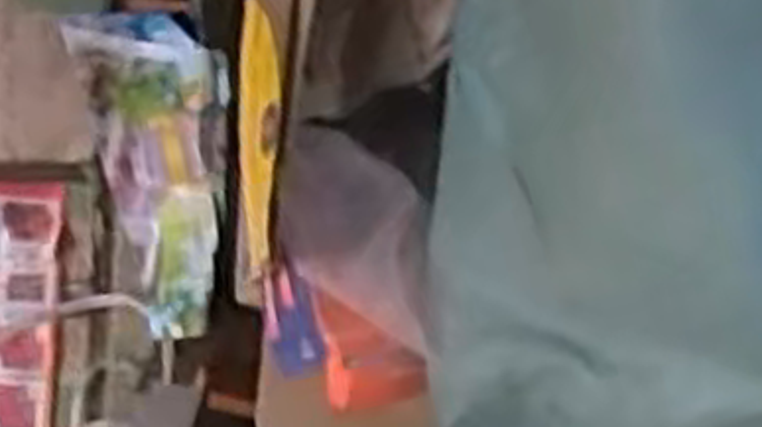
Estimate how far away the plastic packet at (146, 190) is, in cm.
113.1
